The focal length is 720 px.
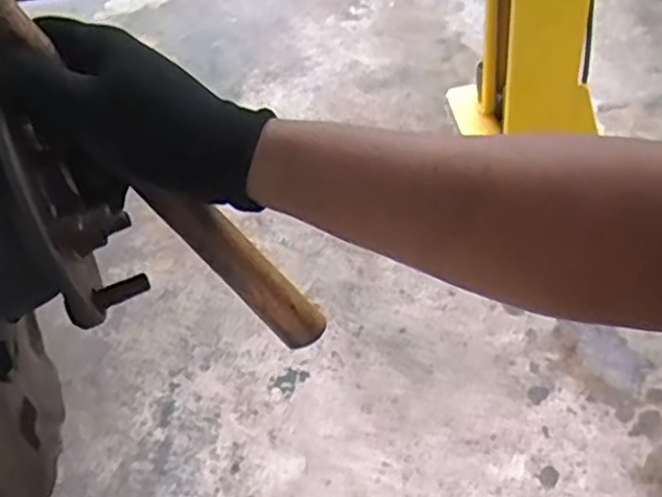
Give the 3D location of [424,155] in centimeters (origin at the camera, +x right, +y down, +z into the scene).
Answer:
(4.7, -4.7, 35.5)

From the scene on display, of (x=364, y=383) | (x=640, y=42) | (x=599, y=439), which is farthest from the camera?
(x=640, y=42)

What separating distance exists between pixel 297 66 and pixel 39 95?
6.940ft

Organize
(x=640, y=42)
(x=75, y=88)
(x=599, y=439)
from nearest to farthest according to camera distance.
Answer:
(x=75, y=88) < (x=599, y=439) < (x=640, y=42)

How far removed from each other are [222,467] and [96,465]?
276 millimetres

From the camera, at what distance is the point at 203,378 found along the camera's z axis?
5.608ft

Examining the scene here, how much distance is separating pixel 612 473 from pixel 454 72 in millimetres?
1377

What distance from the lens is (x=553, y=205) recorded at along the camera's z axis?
349 millimetres

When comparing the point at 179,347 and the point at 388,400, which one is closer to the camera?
the point at 388,400

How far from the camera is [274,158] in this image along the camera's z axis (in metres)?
0.358

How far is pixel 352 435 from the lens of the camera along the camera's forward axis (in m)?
1.571

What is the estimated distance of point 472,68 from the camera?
7.621ft

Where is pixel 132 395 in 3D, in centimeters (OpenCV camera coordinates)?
(-46.0, 33.7, 170.6)

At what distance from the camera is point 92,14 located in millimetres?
2694

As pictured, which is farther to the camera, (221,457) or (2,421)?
(221,457)

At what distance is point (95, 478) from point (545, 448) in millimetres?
943

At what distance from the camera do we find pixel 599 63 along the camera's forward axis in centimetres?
222.5

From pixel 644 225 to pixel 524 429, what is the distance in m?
1.279

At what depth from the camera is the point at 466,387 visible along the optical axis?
1601 millimetres

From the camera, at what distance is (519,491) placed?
145.2 cm

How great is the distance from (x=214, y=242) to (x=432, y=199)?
14.0 cm

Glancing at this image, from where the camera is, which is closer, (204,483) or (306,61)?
(204,483)

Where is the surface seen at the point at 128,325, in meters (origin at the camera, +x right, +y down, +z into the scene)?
(-0.504, 0.189, 1.825)
